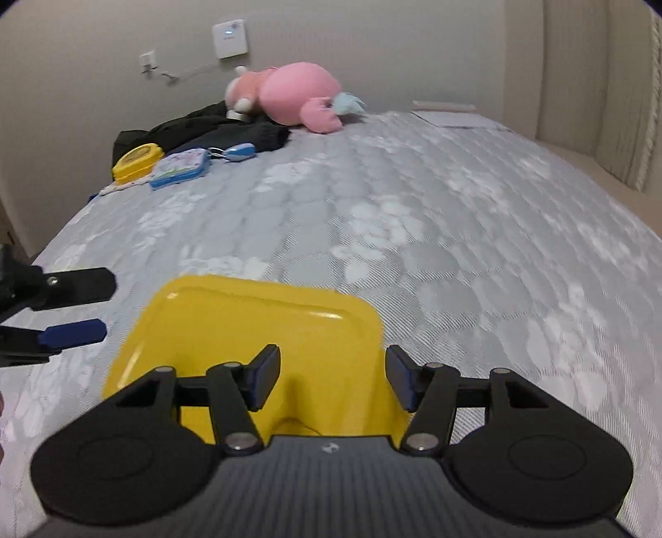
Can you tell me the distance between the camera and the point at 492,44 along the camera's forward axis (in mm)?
874

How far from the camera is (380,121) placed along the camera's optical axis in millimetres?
912

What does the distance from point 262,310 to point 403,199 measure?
0.362 m

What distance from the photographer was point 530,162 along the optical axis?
0.618 metres

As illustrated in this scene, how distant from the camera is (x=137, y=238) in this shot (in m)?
0.457

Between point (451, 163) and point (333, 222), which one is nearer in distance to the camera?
point (333, 222)

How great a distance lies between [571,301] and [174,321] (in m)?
0.399

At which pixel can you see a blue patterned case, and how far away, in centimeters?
[180,167], 62.4 centimeters

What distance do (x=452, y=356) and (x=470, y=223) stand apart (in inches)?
9.40

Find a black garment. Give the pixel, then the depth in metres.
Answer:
[207,128], 0.812 metres

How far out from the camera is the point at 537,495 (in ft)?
0.114

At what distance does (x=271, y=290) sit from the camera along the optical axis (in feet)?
0.655

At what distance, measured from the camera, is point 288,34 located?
0.899 meters

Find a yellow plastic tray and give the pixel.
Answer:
(256, 319)

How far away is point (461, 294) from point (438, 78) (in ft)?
3.701

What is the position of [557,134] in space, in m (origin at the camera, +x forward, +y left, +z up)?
(1.077, -1.111, 0.701)

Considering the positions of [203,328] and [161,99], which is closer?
[203,328]

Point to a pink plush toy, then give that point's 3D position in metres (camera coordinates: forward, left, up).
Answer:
[290, 95], at (0.803, 0.122, 0.545)

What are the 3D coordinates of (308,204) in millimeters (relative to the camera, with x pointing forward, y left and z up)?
(484, 35, 117)

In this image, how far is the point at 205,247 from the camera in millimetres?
415

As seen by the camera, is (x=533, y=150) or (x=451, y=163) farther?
(x=533, y=150)

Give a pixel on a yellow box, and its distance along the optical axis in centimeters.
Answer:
(136, 163), 67.1 centimeters

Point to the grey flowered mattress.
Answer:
(413,215)
